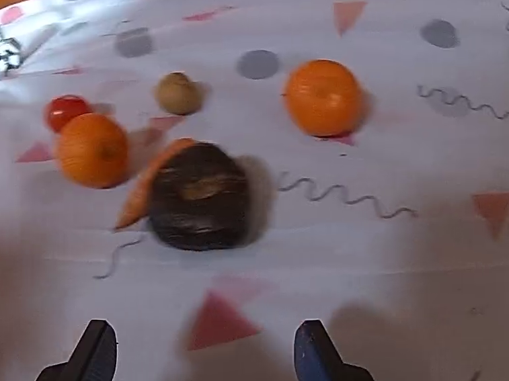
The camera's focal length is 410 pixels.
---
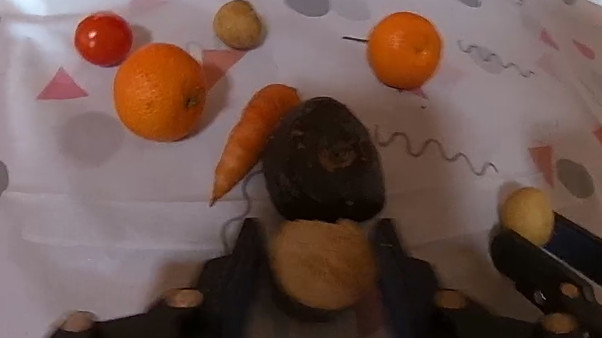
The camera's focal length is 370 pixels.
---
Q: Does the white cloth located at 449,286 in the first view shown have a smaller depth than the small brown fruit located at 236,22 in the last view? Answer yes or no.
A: Yes
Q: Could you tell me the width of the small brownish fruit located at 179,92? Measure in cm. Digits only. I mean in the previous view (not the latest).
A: 3
